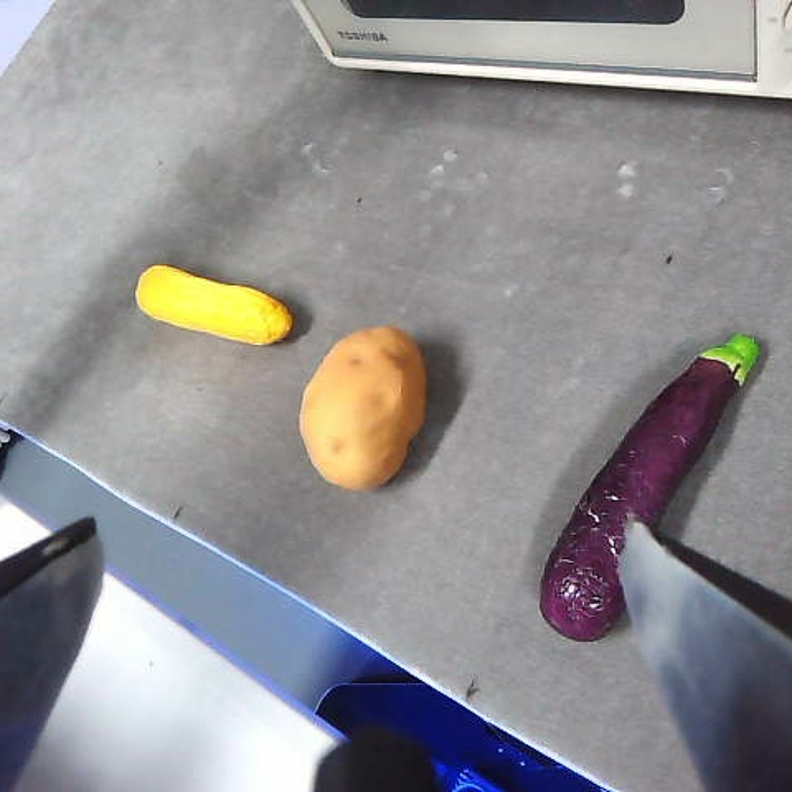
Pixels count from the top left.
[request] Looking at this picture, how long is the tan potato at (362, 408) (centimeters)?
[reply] 9.1 cm
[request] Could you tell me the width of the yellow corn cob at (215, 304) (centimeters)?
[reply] 3.5 cm
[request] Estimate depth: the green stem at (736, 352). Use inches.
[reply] 13.8 in
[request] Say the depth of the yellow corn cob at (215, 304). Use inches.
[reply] 19.3 in
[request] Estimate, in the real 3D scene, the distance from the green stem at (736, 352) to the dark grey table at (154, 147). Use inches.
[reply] 20.0 in
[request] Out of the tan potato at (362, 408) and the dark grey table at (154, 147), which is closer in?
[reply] the tan potato
